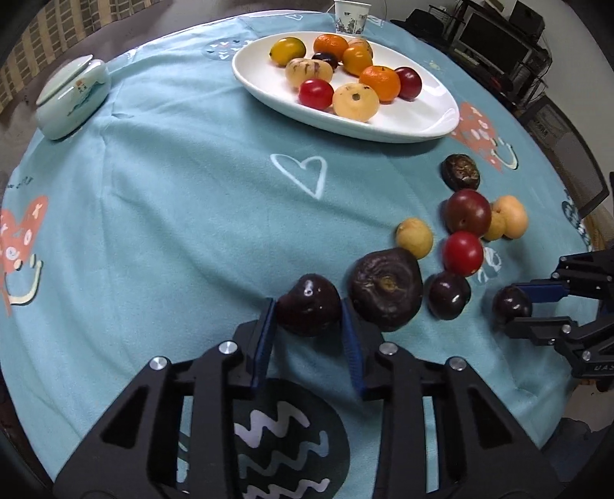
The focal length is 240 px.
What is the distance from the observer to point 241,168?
0.156 meters

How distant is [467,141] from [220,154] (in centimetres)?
27.0

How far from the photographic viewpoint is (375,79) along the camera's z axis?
18.7 centimetres

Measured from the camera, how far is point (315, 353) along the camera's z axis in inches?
4.60

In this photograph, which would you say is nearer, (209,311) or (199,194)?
(209,311)

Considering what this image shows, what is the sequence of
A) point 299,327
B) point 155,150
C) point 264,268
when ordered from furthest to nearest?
point 155,150
point 264,268
point 299,327

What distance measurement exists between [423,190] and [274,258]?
12.8 cm

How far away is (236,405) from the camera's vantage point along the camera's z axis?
10.0 cm

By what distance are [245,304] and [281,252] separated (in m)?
0.037

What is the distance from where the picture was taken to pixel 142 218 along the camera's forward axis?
0.442 ft

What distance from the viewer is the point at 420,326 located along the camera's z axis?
129 millimetres

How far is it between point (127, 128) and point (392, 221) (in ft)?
0.859

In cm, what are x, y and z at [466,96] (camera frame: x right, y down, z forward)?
(26.8, -24.7, 27.0)

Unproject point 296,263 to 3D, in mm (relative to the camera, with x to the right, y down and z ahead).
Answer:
(-6, 11, 137)

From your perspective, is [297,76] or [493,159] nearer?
[297,76]

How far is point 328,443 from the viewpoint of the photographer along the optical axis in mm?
95

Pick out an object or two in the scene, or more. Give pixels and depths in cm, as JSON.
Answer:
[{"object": "round table", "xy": [192, 215], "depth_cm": 14.0}]

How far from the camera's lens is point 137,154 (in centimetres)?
15.6
